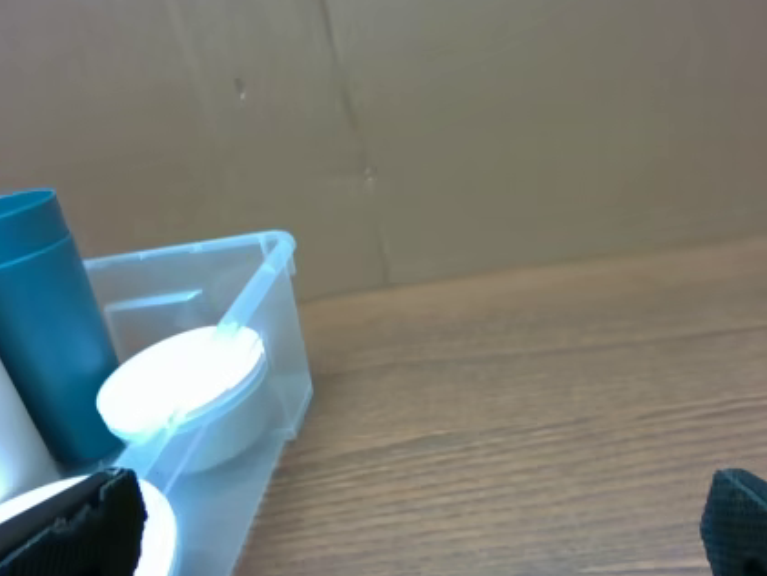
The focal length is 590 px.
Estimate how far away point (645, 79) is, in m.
0.545
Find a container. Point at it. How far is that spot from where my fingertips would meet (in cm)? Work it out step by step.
Where the fingertips would meet: at (414, 504), depth ≈ 9.5 cm
Container: at (159, 281), depth ≈ 49.3 cm
Ahead = object depth − fingertip depth = 49.3 − 9.5 = 39.8 cm
Right of the fingertips ≈ -21.4 cm
Down from the fingertips ≈ -4.0 cm
Distance = √(ahead² + right² + down²) = √(39.8² + (-21.4)² + (-4.0)²) = 45.4 cm
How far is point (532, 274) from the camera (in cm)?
62.1
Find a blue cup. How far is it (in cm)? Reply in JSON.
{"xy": [2, 236], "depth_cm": 38.1}
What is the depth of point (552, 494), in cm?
35.4
